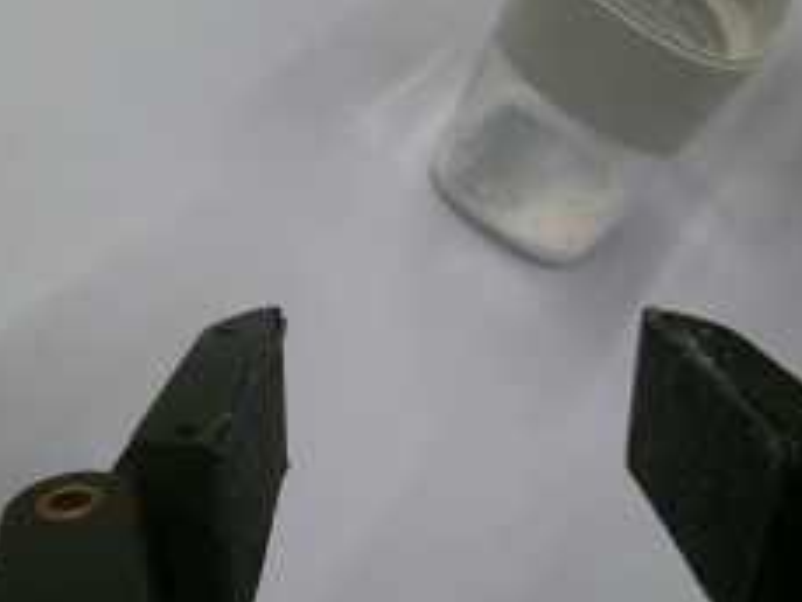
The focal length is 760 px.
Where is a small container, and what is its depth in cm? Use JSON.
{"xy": [639, 19], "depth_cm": 19.9}
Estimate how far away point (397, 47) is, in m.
0.32
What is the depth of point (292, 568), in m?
0.22
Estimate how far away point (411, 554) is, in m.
0.23
